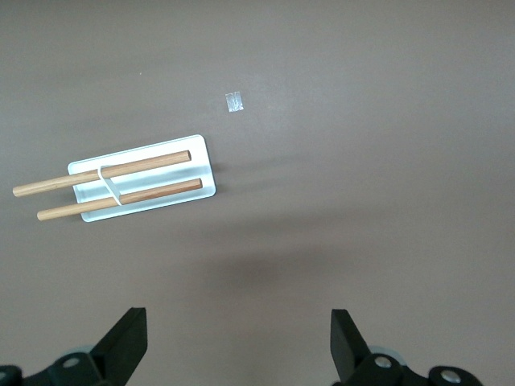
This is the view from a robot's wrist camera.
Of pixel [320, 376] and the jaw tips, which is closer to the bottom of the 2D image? Pixel [320, 376].
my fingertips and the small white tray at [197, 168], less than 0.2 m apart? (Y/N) N.
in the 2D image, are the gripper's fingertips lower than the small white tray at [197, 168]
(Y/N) Y.
